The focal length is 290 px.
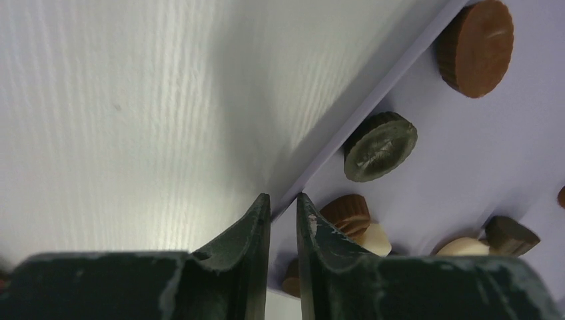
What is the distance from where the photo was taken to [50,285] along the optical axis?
0.032 m

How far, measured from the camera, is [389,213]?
0.178m

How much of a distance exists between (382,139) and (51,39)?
0.444 ft

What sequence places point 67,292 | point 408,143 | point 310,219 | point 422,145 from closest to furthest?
point 67,292
point 310,219
point 408,143
point 422,145

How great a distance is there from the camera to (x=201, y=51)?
4.44 inches

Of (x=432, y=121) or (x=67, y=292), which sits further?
(x=432, y=121)

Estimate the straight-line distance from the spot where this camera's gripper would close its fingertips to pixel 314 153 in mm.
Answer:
28

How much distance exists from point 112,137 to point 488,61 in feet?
0.540

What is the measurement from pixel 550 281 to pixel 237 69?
0.324 metres

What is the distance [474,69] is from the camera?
0.120 metres

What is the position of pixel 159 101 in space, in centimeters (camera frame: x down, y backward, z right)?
(-2.5, -12.0, -5.4)

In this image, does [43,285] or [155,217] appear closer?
[43,285]

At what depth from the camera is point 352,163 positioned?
0.136 meters

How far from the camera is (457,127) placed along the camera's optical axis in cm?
15.1

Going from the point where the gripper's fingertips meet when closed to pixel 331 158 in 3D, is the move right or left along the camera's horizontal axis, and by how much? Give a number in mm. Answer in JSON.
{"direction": "right", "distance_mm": 24}

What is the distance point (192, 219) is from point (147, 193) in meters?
0.027

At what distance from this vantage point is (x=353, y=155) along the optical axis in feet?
0.438

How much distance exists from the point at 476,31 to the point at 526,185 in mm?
128

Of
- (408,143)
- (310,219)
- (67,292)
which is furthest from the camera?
(408,143)

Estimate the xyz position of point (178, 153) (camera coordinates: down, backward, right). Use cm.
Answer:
(-0.3, -13.5, -5.1)

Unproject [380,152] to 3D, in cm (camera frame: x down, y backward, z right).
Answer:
(-0.4, -13.4, 4.3)

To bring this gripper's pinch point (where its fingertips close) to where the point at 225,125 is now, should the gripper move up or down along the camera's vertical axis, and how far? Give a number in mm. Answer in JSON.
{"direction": "up", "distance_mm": 35}

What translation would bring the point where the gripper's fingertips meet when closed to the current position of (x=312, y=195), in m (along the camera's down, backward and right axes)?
(0.000, -0.008, 0.016)

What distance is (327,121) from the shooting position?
0.137 m

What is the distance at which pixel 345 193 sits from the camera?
6.35 inches

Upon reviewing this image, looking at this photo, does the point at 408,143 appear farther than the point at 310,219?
Yes

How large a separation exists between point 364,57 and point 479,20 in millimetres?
44
